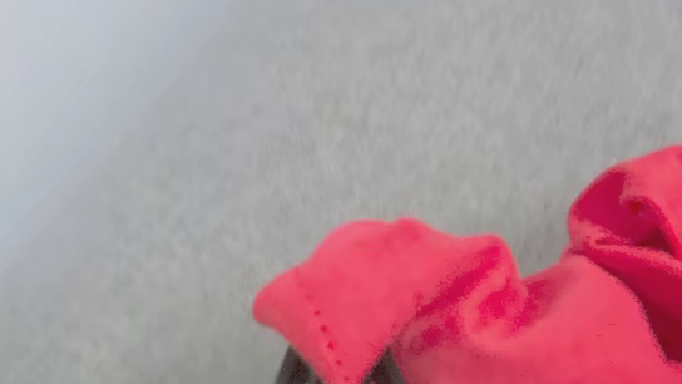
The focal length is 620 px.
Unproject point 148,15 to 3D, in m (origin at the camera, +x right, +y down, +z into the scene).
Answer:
(-0.118, -0.107, 0.390)

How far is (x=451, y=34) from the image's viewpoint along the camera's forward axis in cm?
27.1

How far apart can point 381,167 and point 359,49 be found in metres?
0.063

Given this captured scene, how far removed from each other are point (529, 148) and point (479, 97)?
0.101 ft

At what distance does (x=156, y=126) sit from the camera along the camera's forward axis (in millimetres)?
248

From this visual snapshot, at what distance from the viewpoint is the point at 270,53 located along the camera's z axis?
26.8 centimetres

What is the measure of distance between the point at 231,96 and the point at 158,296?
90mm

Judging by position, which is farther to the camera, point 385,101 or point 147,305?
point 385,101

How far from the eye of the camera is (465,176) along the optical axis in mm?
226

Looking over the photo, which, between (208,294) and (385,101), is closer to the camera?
(208,294)

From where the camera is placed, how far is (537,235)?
0.210m

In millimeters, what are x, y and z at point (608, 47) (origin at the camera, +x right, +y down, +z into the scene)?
(111, -60, 263)

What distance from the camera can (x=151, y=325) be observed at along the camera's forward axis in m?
0.200

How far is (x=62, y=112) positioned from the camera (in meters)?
0.365

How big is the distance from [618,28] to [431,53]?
0.082 m

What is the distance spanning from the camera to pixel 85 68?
366 mm

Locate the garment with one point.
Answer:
(670, 368)
